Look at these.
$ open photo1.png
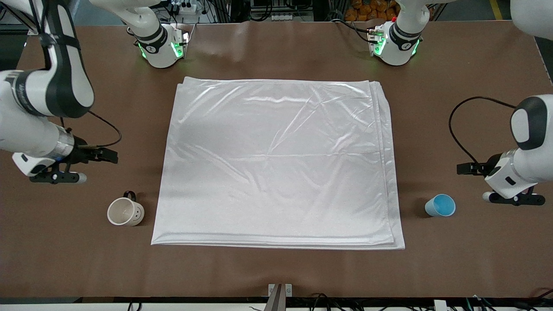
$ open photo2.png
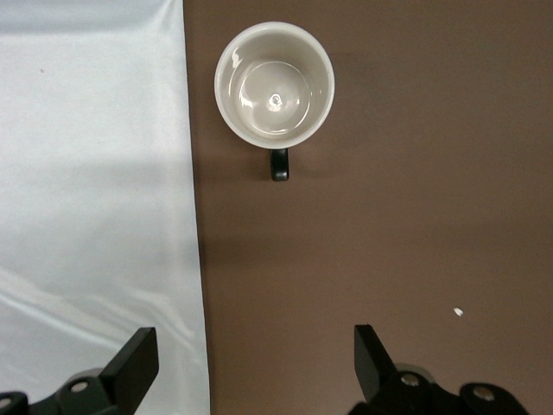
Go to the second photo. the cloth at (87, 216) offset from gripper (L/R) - 185 mm to the left
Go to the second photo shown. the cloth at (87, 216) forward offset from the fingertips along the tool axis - 187 mm
